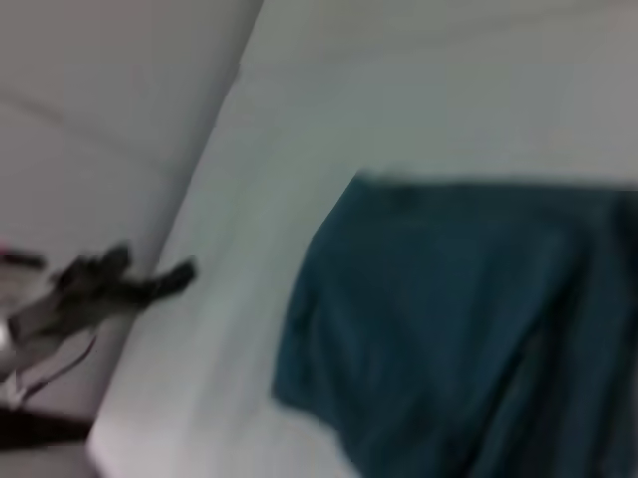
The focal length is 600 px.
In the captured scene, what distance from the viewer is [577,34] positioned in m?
0.461

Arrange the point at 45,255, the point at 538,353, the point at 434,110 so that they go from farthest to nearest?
the point at 45,255 > the point at 434,110 > the point at 538,353

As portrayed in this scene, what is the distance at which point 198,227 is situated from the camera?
0.835 m

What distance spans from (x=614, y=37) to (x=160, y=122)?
0.692m

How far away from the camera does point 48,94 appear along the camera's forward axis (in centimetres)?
84.6

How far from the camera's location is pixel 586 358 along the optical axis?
1.169 feet

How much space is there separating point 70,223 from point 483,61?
25.27 inches

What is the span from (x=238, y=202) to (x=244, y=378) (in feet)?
0.802

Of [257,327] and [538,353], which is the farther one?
[257,327]

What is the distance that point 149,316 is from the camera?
0.853 meters

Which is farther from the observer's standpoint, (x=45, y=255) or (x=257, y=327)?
(x=45, y=255)

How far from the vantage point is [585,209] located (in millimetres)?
395

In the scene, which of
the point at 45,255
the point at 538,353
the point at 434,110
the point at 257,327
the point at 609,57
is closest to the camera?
the point at 538,353

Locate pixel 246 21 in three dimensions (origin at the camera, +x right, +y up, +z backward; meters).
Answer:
(-0.129, 0.365, -1.003)

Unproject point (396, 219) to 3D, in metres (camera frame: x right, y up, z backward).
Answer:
(0.062, 0.020, -0.521)

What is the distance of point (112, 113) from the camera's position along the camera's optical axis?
0.901 m

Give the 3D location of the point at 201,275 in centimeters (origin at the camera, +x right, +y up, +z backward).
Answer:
(-15.7, -4.2, -77.1)

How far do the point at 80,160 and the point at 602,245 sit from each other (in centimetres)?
74.3

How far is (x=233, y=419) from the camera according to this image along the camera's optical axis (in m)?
0.609

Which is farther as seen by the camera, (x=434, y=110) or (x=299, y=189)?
(x=299, y=189)

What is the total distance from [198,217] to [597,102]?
564 mm

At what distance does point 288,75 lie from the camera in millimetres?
800

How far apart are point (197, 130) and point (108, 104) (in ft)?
0.473
